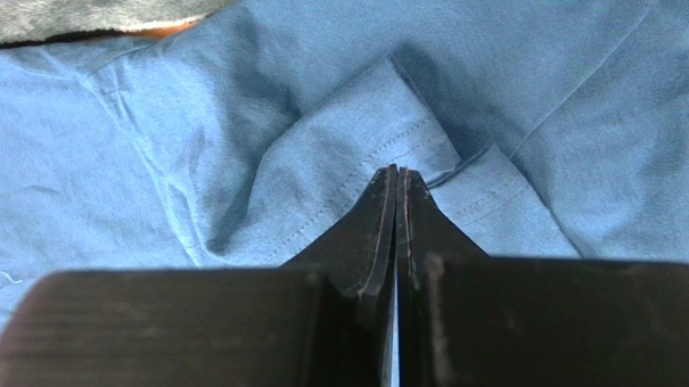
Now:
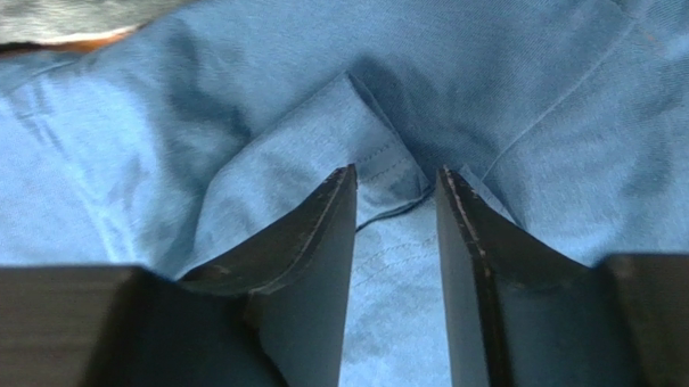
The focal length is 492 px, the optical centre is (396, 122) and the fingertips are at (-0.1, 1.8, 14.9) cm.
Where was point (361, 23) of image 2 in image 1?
[403, 12]
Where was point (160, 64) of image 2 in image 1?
[226, 46]
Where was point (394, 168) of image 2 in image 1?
[429, 142]
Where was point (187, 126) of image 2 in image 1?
[247, 102]
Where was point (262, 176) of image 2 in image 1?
[310, 148]
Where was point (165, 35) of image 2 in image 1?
[232, 21]
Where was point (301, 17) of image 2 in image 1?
[350, 6]
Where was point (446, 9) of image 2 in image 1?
out of view
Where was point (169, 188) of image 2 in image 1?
[229, 156]
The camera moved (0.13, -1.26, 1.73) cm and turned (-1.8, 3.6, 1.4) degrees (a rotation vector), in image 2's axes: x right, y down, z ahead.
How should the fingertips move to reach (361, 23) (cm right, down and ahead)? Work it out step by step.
In image 1: (403, 12)
Lens distortion: small
Corrected for the turn = (403, 12) rotated by (1.8, -3.6, -1.4) degrees = (369, -4)
Disparity in y = -4 - 23 = -27 px
Pixels from centre = -4 - 122 = -126 px
Depth = (focal length * move down - pixels from centre * move ahead) / disparity = (492 * (-1.26) - (-126) * 1.73) / (-27) = (-619.92 - (-217.98)) / (-27) = -401.94 / (-27) = 14.9 cm
Right of the camera = (x - centre x) * depth / focal length = (361 - 396) * 14.9 / 492 = -1.1 cm
Down from the camera = (y - centre y) * depth / focal length = (23 - 122) * 14.9 / 492 = -3.0 cm
Offset = (right, down, depth) - fingertips = (-1.1, -3.0, 14.9) - (-0.1, 1.8, 14.9) = (-1.0, -4.8, 0.0) cm
Would the fingertips close on that exact spot? no
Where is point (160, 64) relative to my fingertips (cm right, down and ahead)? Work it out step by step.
In image 1: (226, 46)
Lens distortion: small
Corrected for the turn = (226, 46) rotated by (1.8, -3.6, -1.4) degrees = (187, 33)
Disparity in y = 33 - 64 = -31 px
Pixels from centre = 33 - 122 = -89 px
Depth = (focal length * move down - pixels from centre * move ahead) / disparity = (492 * (-1.26) - (-89) * 1.73) / (-31) = (-619.92 - (-153.97)) / (-31) = -465.95 / (-31) = 15.0 cm
Right of the camera = (x - centre x) * depth / focal length = (160 - 396) * 15.0 / 492 = -7.2 cm
Down from the camera = (y - centre y) * depth / focal length = (64 - 122) * 15.0 / 492 = -1.8 cm
Offset = (right, down, depth) - fingertips = (-7.2, -1.8, 15.0) - (-0.1, 1.8, 14.9) = (-7.1, -3.6, 0.1) cm
Would the fingertips close on that exact spot? no
